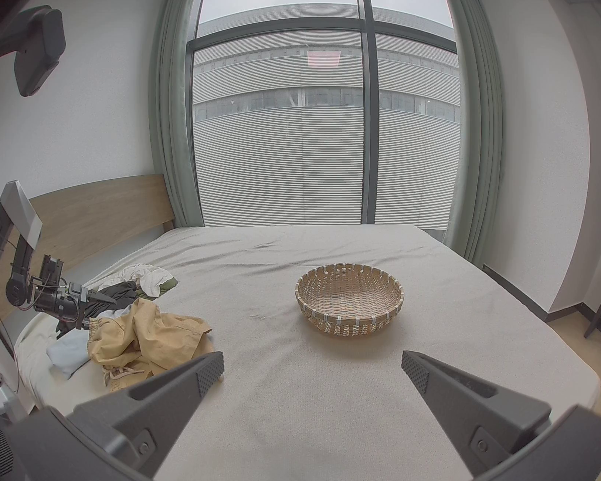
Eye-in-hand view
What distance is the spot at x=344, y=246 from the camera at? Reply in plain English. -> Estimated at 955 mm.
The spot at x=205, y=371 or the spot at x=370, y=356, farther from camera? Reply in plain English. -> It's the spot at x=370, y=356.
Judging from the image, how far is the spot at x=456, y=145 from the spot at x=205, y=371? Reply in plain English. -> Looks like 1805 mm.
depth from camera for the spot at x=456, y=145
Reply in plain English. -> Somewhere near 1127 mm.
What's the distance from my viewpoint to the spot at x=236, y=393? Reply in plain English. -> Estimated at 281 mm.
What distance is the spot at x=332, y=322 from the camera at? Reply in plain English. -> Its depth is about 365 mm.
